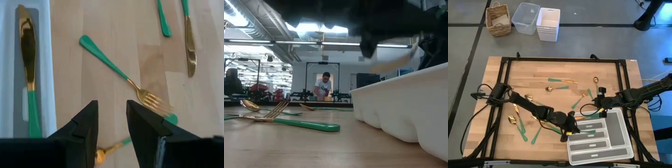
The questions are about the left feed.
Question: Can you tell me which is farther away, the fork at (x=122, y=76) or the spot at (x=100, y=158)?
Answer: The fork at (x=122, y=76)

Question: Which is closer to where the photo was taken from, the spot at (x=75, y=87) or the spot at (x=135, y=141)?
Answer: The spot at (x=135, y=141)

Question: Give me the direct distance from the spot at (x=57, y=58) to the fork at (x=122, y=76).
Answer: 4.0in

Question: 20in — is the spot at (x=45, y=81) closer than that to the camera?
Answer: Yep

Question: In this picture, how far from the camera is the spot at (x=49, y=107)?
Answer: 5.8in

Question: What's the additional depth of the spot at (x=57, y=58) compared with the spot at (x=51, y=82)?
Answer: 2.4in

